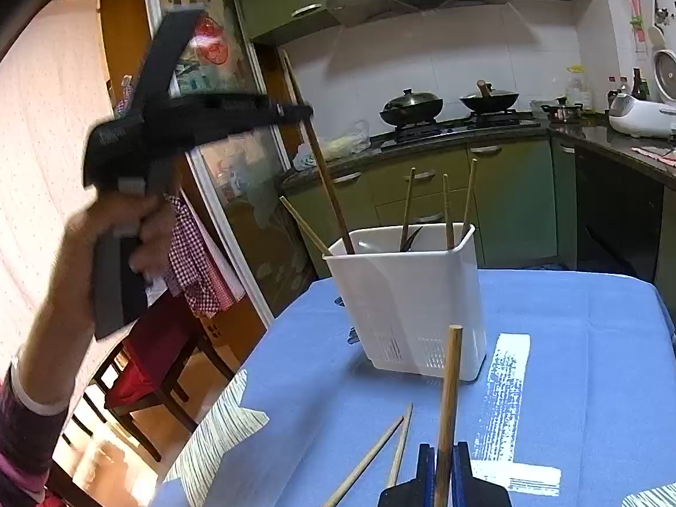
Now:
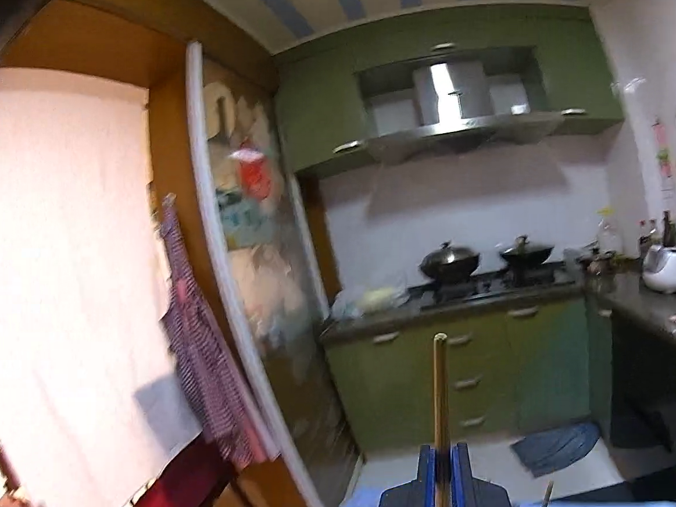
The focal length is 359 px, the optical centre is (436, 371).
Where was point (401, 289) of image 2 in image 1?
[362, 136]
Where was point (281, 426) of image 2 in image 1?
[245, 270]
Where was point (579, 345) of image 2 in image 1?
[544, 184]
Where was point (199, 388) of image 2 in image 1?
[164, 243]
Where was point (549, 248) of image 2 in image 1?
[514, 94]
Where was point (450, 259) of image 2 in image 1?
[412, 102]
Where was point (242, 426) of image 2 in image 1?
[207, 275]
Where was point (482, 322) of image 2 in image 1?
[444, 159]
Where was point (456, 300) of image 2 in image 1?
[418, 139]
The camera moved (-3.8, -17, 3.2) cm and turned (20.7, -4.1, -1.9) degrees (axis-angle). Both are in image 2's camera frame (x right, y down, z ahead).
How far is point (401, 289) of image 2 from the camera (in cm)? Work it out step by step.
Same point in image 1: (362, 136)
Lens distortion: too large to triangulate
Depth ≈ 187.8 cm
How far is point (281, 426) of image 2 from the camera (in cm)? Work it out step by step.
Same point in image 1: (245, 270)
Lens distortion: too large to triangulate
Depth ≈ 120.4 cm
